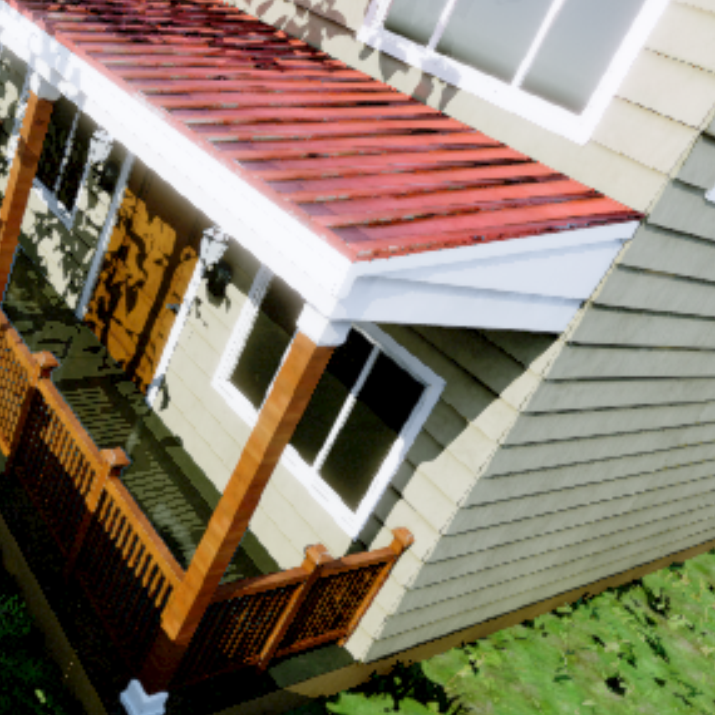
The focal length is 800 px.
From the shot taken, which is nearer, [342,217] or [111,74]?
[342,217]

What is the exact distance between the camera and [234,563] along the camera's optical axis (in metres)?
6.11

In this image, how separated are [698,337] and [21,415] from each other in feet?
16.1

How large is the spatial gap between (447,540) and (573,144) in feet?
8.50

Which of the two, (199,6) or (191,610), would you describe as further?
(199,6)

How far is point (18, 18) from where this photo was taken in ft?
16.8

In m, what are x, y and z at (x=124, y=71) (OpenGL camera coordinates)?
(-1.34, 1.62, -4.43)

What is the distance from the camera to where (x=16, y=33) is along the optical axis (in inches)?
203

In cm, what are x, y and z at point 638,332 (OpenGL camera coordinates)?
(171, 15, -545)

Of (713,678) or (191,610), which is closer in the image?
(191,610)

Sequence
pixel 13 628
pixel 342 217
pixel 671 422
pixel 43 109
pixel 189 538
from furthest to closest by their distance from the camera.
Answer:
pixel 671 422 > pixel 189 538 > pixel 43 109 > pixel 13 628 > pixel 342 217

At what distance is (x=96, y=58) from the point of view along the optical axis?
4.50m

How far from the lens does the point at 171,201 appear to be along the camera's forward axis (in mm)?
7432

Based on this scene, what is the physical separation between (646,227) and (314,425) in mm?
2703

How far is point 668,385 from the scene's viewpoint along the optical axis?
6422 mm

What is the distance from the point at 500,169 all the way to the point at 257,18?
3.00m

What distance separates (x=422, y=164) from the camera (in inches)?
171

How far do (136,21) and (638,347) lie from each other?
159 inches

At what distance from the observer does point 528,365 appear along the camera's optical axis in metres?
4.99

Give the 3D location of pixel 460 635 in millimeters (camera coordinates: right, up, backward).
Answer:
(819, -2371, -6980)

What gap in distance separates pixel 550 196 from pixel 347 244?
64.0 inches

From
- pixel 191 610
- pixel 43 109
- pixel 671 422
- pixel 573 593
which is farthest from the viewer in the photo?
pixel 573 593

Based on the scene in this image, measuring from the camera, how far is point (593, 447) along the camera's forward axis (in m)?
6.20
